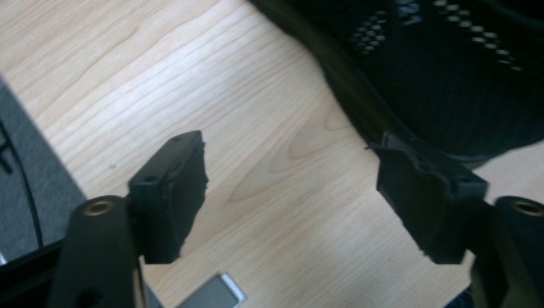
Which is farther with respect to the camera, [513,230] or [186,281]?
[186,281]

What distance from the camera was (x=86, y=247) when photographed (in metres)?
0.060

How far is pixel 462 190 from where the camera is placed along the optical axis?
70 millimetres

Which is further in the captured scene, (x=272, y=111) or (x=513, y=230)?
(x=272, y=111)

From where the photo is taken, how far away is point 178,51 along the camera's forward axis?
0.185 meters

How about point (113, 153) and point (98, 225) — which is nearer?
point (98, 225)

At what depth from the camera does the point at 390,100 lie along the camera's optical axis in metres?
0.175

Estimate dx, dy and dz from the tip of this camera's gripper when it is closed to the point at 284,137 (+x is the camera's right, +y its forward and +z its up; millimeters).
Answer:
(-2, 69, 12)

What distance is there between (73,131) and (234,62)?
0.113 metres

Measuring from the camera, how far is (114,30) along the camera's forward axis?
0.186m

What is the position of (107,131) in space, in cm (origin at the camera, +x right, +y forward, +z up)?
(-10.7, 17.9, 1.5)

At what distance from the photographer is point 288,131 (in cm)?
18.1

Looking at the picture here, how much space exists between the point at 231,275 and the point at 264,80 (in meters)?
0.126

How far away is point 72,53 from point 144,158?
0.087 m

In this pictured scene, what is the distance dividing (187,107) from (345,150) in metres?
0.106

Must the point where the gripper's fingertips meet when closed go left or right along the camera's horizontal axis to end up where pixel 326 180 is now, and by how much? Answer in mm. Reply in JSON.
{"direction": "right", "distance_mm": 25}

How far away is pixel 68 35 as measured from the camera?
18.5cm

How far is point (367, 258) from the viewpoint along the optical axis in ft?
0.572

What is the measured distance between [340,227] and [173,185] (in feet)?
0.418

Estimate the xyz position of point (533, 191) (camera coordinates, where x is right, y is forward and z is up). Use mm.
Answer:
(170, 180, -24)

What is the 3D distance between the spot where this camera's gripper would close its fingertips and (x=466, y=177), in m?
0.057

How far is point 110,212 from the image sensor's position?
2.78 inches

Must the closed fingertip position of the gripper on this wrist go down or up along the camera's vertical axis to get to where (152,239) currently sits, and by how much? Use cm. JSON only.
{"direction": "down", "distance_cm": 2.1}

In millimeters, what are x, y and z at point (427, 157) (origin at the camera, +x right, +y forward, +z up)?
(48, 85, -1)
